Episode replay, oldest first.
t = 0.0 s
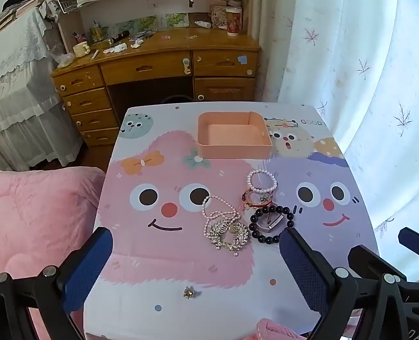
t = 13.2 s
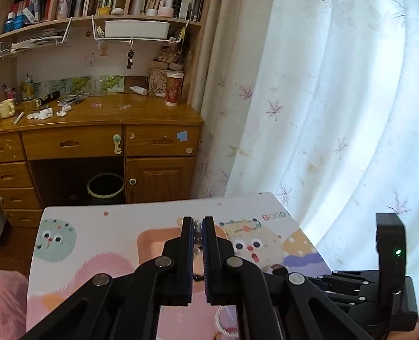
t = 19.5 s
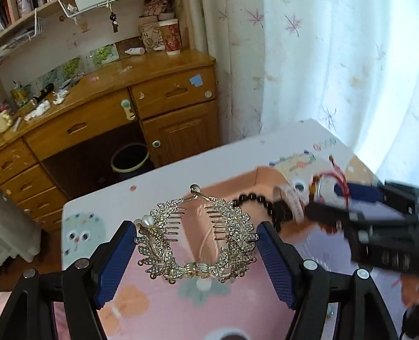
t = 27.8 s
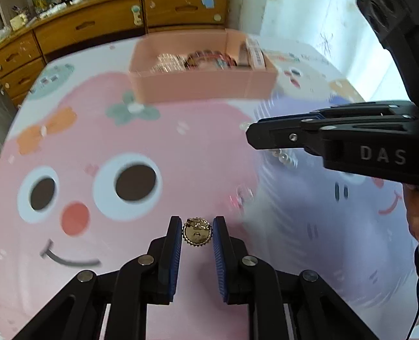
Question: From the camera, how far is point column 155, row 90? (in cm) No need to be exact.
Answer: approximately 21 cm

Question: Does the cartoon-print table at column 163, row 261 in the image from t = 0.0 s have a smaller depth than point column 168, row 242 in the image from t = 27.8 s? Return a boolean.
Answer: false

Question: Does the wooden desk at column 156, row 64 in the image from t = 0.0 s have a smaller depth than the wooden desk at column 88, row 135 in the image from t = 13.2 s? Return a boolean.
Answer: false

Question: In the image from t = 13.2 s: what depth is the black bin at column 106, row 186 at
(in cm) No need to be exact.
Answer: approximately 113 cm

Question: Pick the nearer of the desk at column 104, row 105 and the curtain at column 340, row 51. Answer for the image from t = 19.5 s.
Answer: the curtain

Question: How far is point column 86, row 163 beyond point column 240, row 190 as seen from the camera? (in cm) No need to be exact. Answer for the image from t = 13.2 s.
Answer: approximately 47 cm

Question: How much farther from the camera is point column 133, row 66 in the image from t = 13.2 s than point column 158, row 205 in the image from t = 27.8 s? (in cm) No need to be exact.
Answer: 89 cm

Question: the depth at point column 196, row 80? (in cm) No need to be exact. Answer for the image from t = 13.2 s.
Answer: approximately 95 cm

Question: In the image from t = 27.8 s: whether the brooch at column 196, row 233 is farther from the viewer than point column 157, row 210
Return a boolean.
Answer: false

